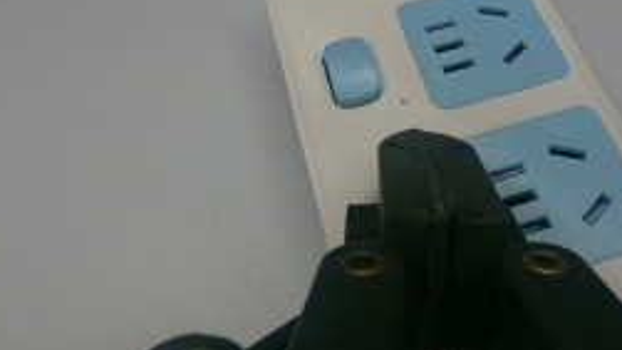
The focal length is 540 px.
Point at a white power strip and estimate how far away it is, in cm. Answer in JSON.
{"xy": [427, 43], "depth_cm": 13.2}
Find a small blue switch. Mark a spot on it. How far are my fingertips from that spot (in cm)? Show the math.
Where the fingertips would meet: at (415, 179), depth: about 11.2 cm
Small blue switch: at (350, 68), depth: about 12.8 cm
Forward = object depth - fingertip depth = 12.8 - 11.2 = 1.6 cm
Right of the fingertips: about -1.4 cm
Down from the fingertips: about -2.5 cm
Total distance = sqrt(forward^2 + right^2 + down^2) = sqrt(1.6^2 + (-1.4)^2 + (-2.5)^2) = 3.3 cm
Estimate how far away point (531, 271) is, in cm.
6.8
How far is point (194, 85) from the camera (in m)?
0.168
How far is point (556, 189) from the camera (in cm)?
11.2
